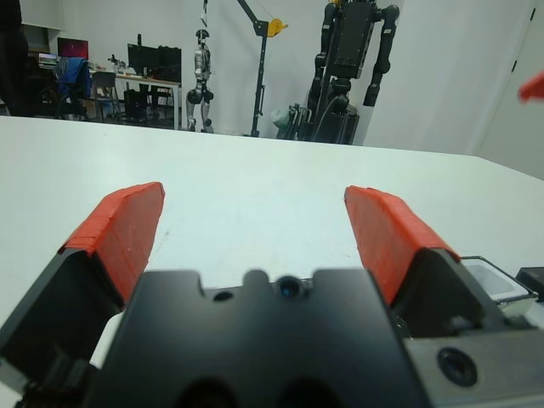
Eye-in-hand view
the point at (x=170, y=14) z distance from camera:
2.76 m
